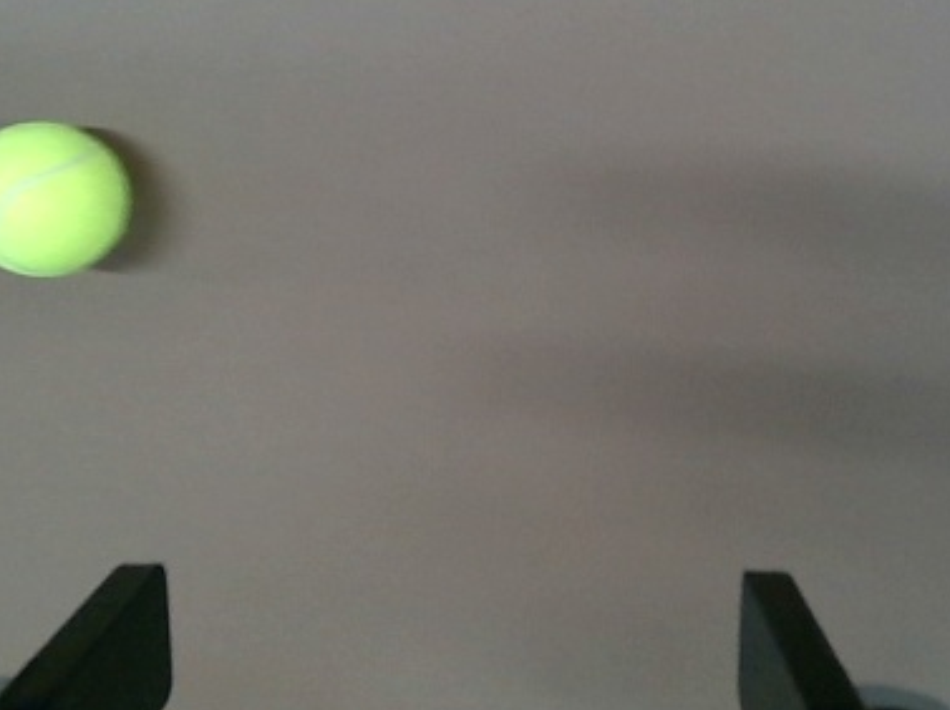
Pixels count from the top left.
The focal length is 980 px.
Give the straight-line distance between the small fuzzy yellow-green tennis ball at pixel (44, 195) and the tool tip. 30.5 centimetres
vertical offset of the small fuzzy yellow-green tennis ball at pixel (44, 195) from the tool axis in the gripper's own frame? up: 5.0 centimetres
